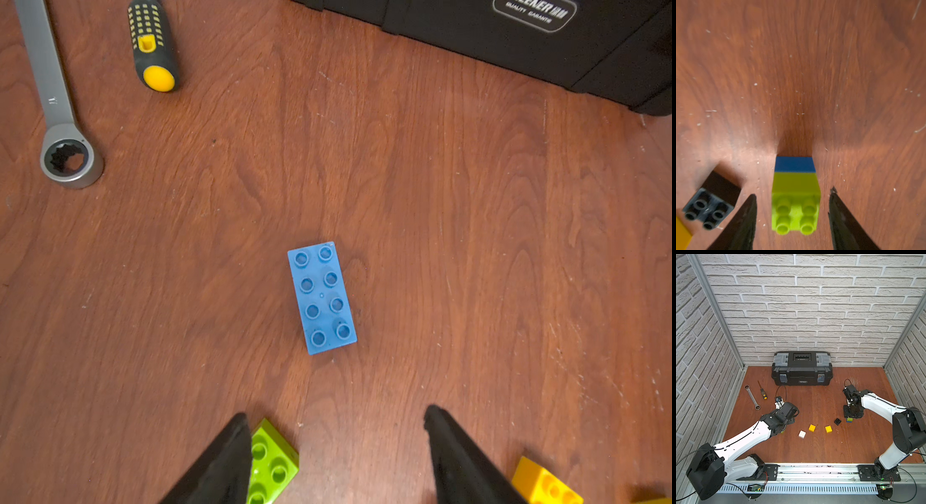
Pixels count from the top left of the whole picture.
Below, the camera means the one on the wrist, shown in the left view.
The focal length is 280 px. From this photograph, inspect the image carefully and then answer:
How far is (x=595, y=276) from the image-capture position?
222mm

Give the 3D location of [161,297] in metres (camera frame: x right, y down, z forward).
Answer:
(-0.113, 0.028, 0.187)

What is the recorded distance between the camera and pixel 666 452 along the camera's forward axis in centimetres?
19.7

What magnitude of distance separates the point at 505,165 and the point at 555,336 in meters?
0.134

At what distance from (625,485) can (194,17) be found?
0.461 m

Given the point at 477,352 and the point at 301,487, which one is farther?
the point at 477,352

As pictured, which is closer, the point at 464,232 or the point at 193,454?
the point at 193,454

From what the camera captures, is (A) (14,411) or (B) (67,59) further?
(B) (67,59)

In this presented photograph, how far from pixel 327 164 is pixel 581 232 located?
218 millimetres

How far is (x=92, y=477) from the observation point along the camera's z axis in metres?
0.163

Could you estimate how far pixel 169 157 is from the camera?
207 millimetres

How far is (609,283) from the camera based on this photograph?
22.2 cm

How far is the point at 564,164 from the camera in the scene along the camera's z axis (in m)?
0.241

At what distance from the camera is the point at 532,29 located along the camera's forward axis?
21.3 cm

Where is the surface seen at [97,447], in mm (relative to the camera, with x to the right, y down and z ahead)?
(-138, 106, 166)

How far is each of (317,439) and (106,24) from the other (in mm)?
323

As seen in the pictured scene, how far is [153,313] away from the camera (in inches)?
7.27

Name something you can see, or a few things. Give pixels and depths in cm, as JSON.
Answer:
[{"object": "long blue brick", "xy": [321, 298], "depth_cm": 17.9}]
